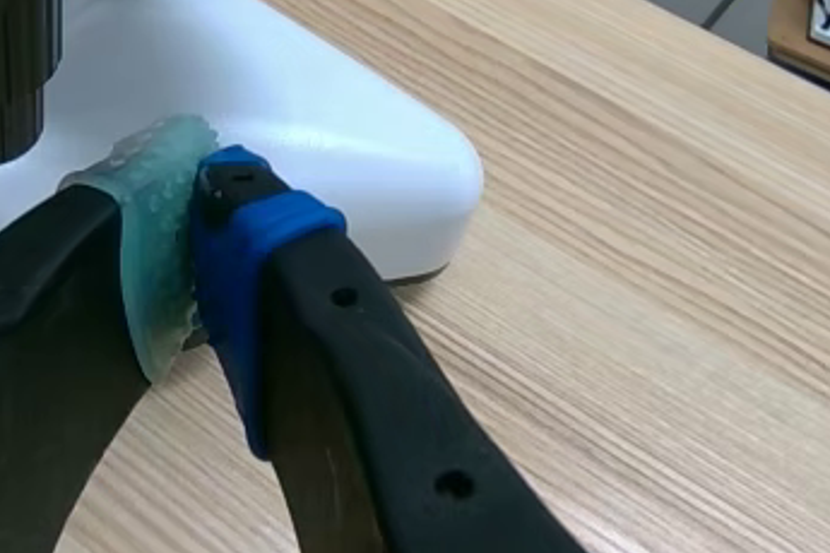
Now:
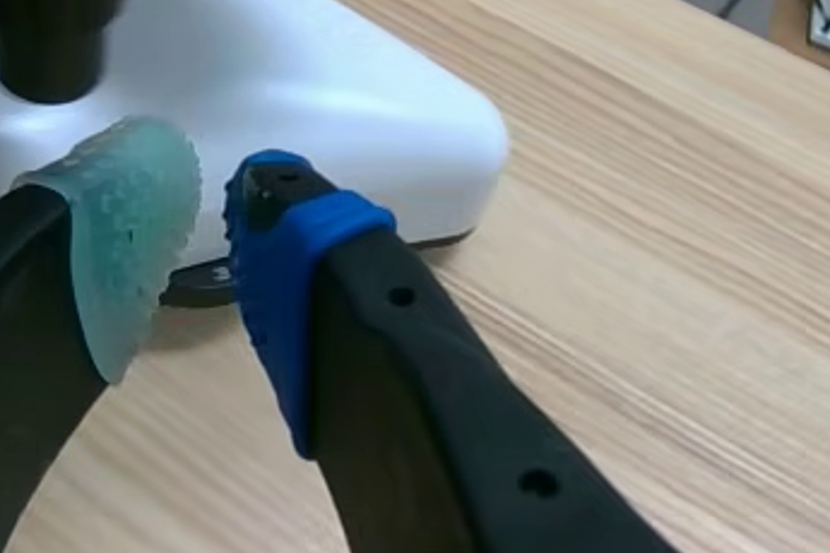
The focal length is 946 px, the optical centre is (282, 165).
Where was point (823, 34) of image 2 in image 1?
[823, 31]
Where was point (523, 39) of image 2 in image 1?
[507, 56]
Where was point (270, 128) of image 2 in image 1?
hidden
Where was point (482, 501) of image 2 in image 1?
on the gripper
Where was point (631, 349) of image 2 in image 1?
[607, 392]
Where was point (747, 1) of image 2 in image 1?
out of view
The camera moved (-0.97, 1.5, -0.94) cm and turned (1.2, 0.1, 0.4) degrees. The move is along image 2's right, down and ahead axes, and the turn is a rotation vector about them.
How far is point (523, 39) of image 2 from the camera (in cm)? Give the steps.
In image 1: (507, 56)
Lens distortion: small
With the camera's turn undone = (507, 56) rotated by (-1.2, -0.1, -0.4) degrees = (504, 75)
Shift in y = 75 - 39 = 36 px
Pixels from centre = 75 - 165 = -90 px
Depth = (focal length * move down - pixels from centre * move ahead) / shift = (946 * 1.5 - (-90) * (-0.94)) / 36 = (1419 - 84.6) / 36 = 1334.4 / 36 = 37.1 cm
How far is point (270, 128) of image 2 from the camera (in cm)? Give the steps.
In image 1: hidden, so can't triangulate
Estimated depth: about 22.9 cm
